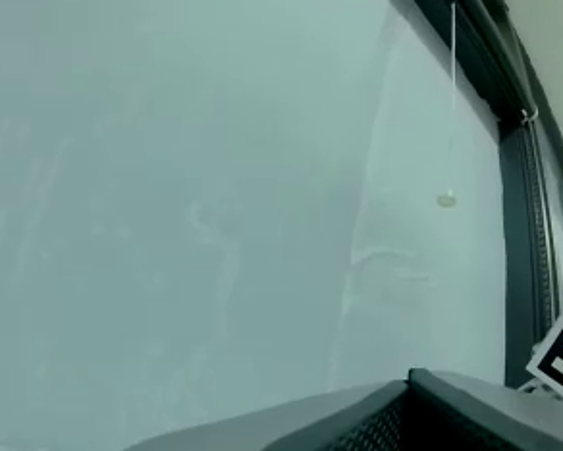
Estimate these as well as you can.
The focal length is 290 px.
How far does the camera sit from pixel (x=390, y=108)?
approx. 33.2cm
How far is pixel (x=405, y=374) from where the picture was taken?
approx. 25.9cm
What distance is pixel (x=467, y=361) from the camera at?
approx. 31.6cm
For this image, is pixel (x=434, y=253) less than 20cm away from the camera? Return a boolean.
false
